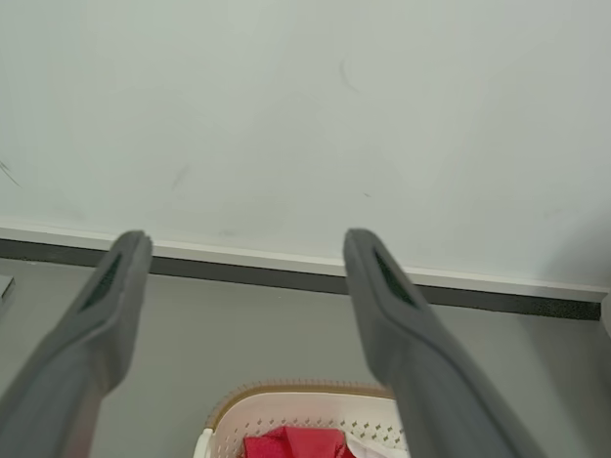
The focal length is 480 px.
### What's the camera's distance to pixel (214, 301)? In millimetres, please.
757 millimetres

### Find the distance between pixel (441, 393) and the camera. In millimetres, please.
71 millimetres

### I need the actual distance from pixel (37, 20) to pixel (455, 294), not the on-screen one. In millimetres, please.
747 millimetres

